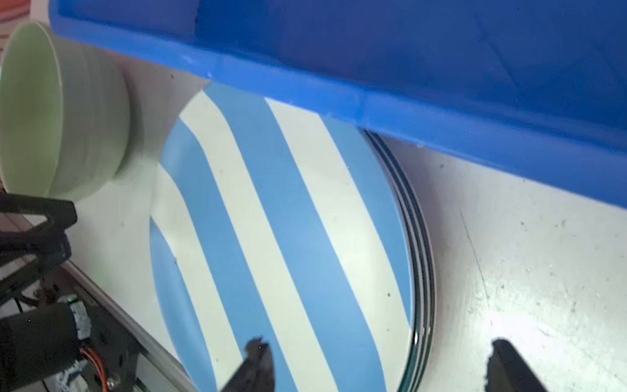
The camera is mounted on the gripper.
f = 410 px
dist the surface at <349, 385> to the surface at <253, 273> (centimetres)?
8.4

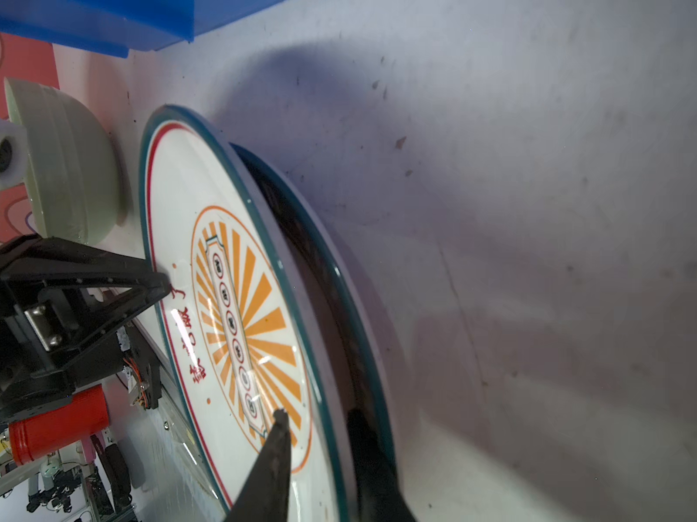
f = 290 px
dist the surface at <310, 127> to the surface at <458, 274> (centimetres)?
7.2

